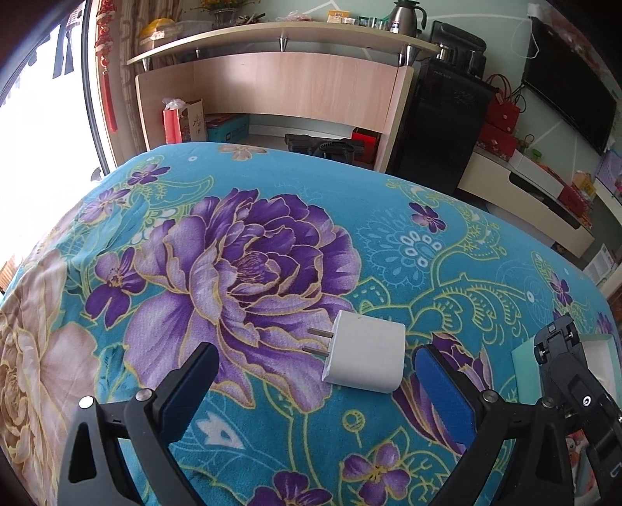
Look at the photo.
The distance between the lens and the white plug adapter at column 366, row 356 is 5 inches.
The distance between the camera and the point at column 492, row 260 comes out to 8 inches.
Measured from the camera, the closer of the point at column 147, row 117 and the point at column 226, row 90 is the point at column 147, row 117.
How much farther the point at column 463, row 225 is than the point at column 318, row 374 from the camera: 4 inches.
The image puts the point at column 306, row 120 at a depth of 50 inches.
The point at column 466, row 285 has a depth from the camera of 7 inches.
